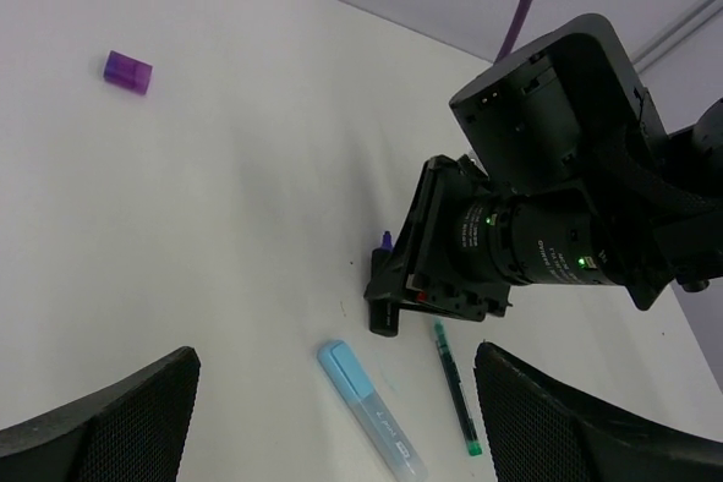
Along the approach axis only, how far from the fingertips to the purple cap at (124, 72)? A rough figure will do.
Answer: 11 in
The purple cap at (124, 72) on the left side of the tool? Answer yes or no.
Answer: Yes
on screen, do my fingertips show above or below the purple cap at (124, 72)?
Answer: Below
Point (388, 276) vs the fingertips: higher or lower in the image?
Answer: Higher
